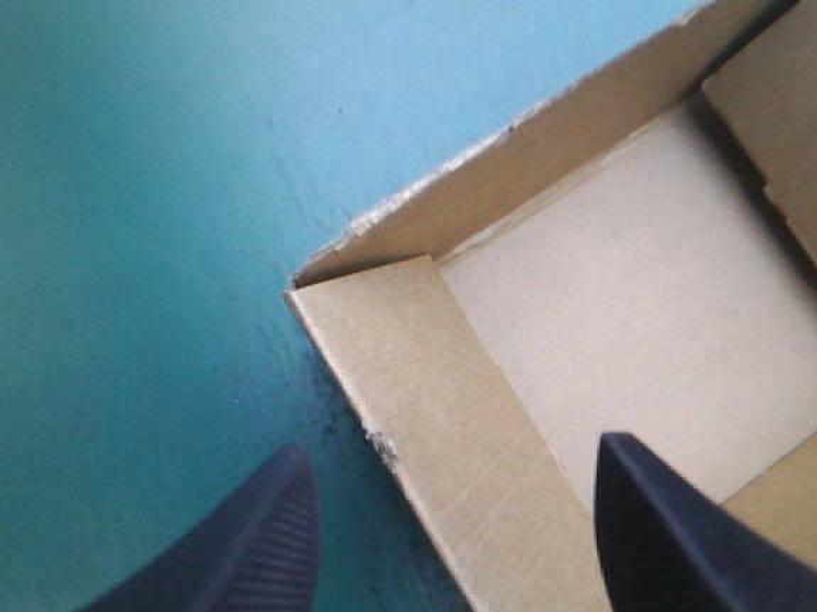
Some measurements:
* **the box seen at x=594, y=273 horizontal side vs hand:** right
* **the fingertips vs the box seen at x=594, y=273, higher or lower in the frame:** lower
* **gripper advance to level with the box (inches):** 9.9
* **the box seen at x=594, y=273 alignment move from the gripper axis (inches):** 3.0 to the right, then 1.7 down
